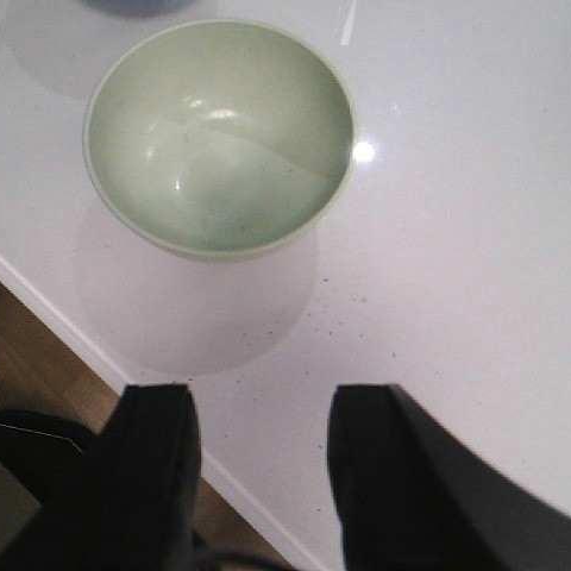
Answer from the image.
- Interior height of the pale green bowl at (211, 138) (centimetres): 6 cm
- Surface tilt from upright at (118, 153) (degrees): 25°
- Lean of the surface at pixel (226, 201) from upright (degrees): 80°
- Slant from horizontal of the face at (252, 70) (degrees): 66°
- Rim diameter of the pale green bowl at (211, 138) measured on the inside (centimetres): 12 cm
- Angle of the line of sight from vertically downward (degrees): 19°
